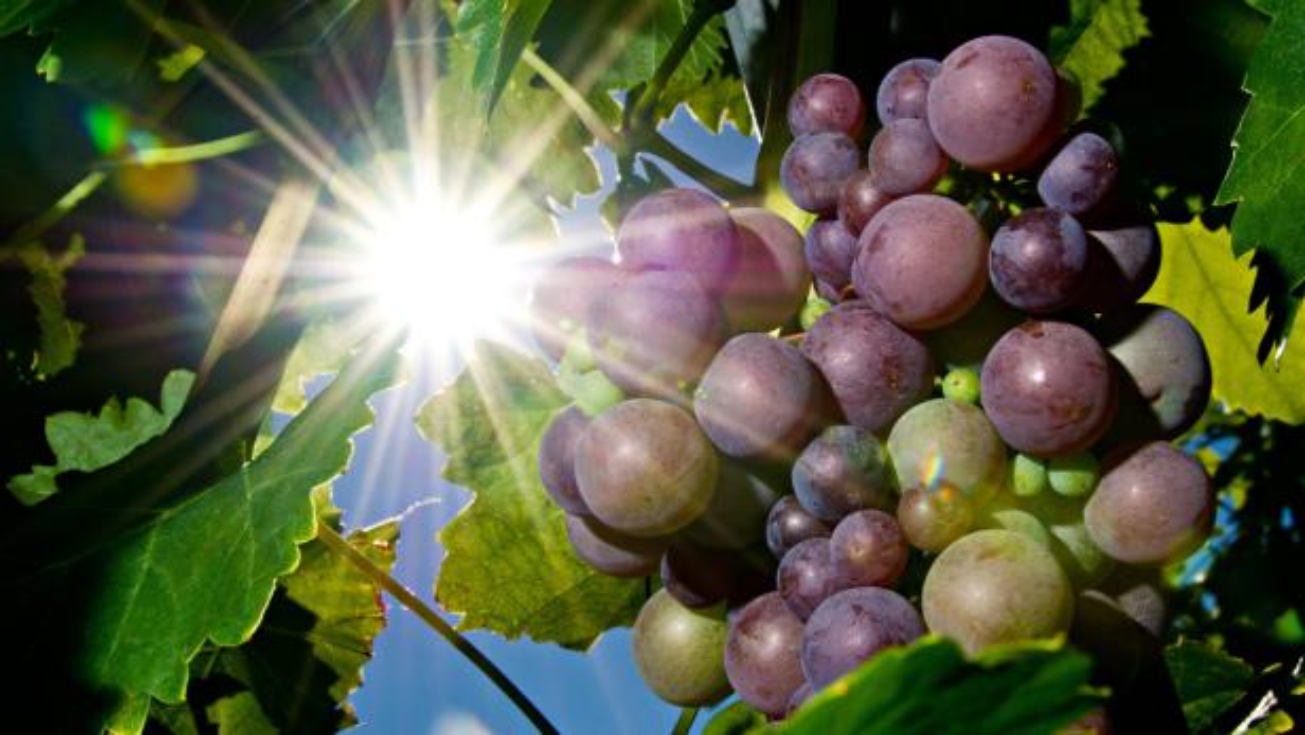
Checking: how far is the dark purple grape at x=647, y=469 from my camera right now? Roughly is fine. Say it as you would aloud.
=> Twenty-six centimetres
Is the grape at x=996, y=592 nearer the camera than the grape leaf at x=513, y=511 is?
=> Yes
distance camera the grape bunch
Roughly is fine. Say it as you would aloud.
=> Twenty-six centimetres
Give me the range from the camera to the spot at x=121, y=433. Roughly is fine. Say it as you would aloud.
=> Thirty-seven centimetres
Which is nearer to the camera, would you say: the spot at x=185, y=539 or the spot at x=672, y=212?
=> The spot at x=672, y=212
Give me the range from the camera to the spot at x=30, y=390. Roughly is fine. Say it as you would aloud.
=> Forty-one centimetres
